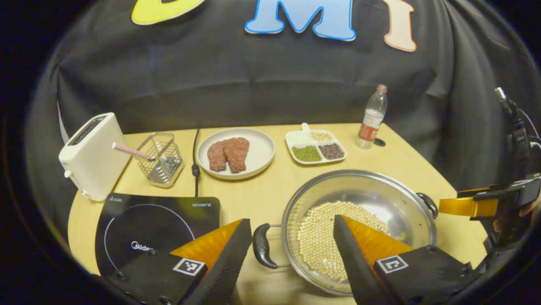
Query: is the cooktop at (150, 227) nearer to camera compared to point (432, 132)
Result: Yep.
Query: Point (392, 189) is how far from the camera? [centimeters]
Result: Roughly 28.1 cm.
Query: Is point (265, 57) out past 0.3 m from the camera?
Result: Yep.
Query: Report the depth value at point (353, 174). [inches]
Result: Roughly 12.3 in.
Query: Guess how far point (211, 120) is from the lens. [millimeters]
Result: Roughly 604 mm.
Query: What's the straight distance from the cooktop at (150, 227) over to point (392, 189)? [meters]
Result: Roughly 0.459 m.
